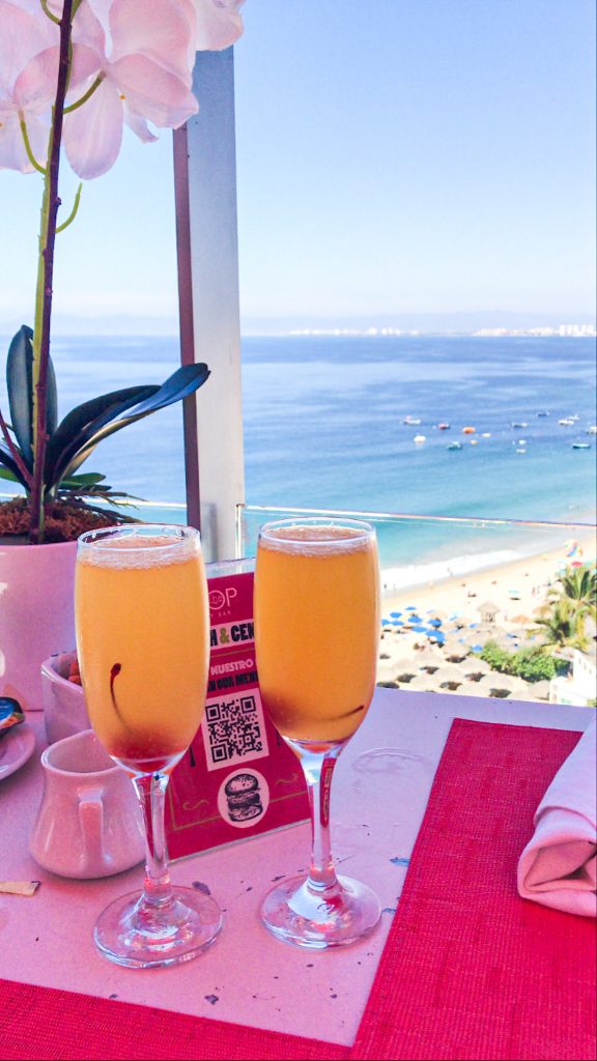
What's the z-distance of the champagne flute at (145, 712) from the camera (cm)? Leave out the unit. 64.2
Are the camera and the white creamer pitcher separated by more than 80 centimetres? Answer yes or no. No.
Estimate how far pixel (232, 858) lies from the champagne flute at (145, 712) in the physical scene. I need it in cm. Leave out the unit. 10.6
Which of pixel (33, 885) or pixel (22, 24) is the shorter distance from the camera? pixel (33, 885)
What's the camera depth reading for the menu card at (231, 739) (cm)? Leave out the unit. 71.5
i need the depth for pixel (232, 858)
I need it in cm. Leave out the unit. 69.5
How far does pixel (198, 864) lie from the point of view of this shot (cm)? Leave out the unit. 69.2
